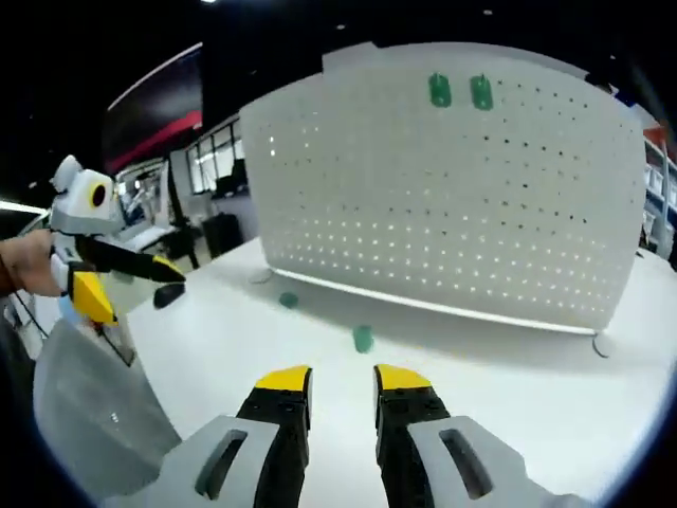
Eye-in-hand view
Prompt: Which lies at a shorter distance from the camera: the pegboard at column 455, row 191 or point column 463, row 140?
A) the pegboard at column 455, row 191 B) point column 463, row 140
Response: B) point column 463, row 140

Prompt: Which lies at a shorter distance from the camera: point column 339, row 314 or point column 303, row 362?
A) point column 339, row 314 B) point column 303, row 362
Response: B) point column 303, row 362

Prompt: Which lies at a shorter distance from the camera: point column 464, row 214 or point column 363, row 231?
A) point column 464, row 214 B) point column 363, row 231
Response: A) point column 464, row 214

